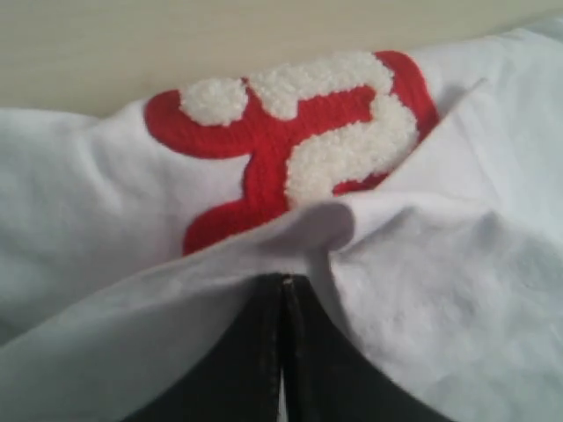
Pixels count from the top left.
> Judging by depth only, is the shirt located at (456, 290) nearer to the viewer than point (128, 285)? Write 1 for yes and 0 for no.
0
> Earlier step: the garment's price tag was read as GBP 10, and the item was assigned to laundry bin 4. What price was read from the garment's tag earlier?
The price tag was read as GBP 10.
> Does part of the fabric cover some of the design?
Yes, a fold of the fabric lies over the lower part of the design.
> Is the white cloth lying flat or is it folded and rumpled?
The white cloth is folded over and rumpled.
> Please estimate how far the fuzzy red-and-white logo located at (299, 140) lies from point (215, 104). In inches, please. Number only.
1.0
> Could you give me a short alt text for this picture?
A close-up of rumpled white fabric with a fuzzy design on it, and a dark blurred shape at the bottom edge.
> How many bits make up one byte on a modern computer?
Eight bits
